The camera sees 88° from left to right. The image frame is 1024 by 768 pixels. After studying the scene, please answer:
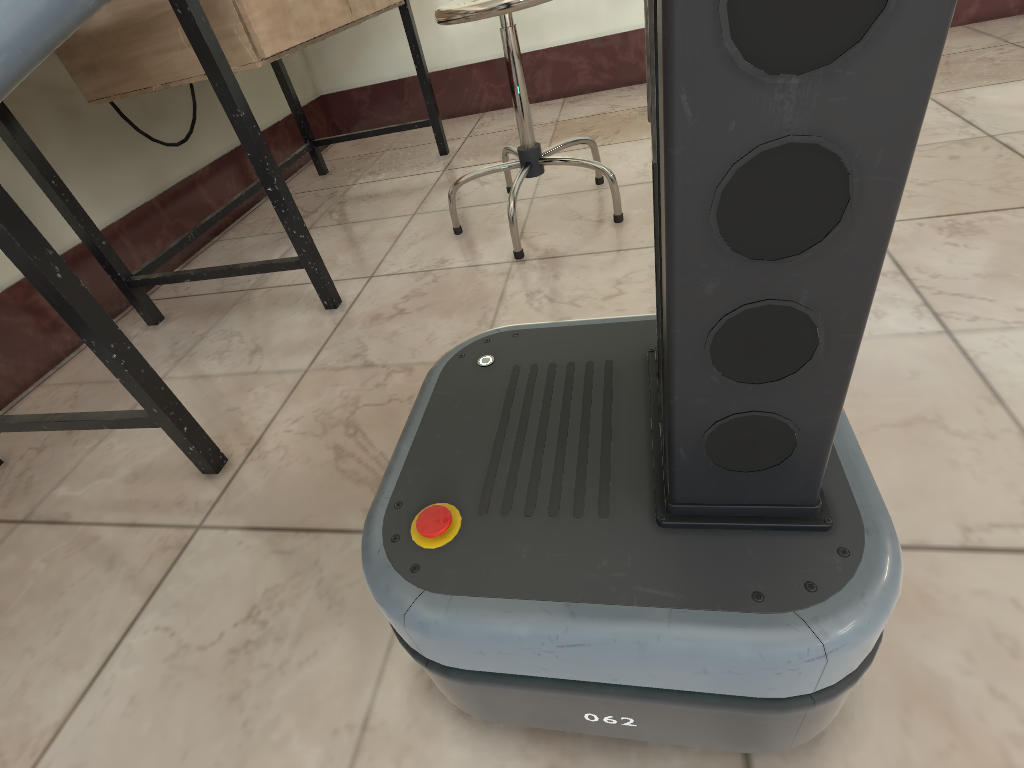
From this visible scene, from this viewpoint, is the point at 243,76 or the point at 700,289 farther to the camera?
the point at 243,76

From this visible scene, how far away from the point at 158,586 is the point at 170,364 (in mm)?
715

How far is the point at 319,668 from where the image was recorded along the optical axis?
25.96 inches

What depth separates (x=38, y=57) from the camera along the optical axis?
0.428 m

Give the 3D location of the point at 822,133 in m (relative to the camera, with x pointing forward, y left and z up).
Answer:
(0.234, -0.139, 0.112)

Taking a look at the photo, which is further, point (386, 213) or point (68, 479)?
point (386, 213)

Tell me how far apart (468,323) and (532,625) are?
868 millimetres

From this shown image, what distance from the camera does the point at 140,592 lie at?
0.806 meters

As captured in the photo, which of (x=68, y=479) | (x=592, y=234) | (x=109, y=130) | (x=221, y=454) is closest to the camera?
(x=221, y=454)

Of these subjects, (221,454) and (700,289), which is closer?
(700,289)

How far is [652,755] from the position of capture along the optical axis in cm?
52.4

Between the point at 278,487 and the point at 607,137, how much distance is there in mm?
1723

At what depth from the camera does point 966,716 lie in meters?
0.498

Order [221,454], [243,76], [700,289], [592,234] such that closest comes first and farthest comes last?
[700,289]
[221,454]
[592,234]
[243,76]

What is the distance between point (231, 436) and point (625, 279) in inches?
35.66

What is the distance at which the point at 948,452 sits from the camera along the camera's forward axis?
0.710 meters

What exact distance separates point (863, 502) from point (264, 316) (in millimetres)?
1420

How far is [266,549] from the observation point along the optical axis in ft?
2.690

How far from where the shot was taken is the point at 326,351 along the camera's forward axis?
4.031ft

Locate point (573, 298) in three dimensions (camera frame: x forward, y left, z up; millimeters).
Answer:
(1187, -139, 193)

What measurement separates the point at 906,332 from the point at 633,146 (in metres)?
1.242

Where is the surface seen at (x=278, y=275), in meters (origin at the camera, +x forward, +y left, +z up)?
(1.623, 0.722, 0.336)

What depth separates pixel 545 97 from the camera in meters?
2.575
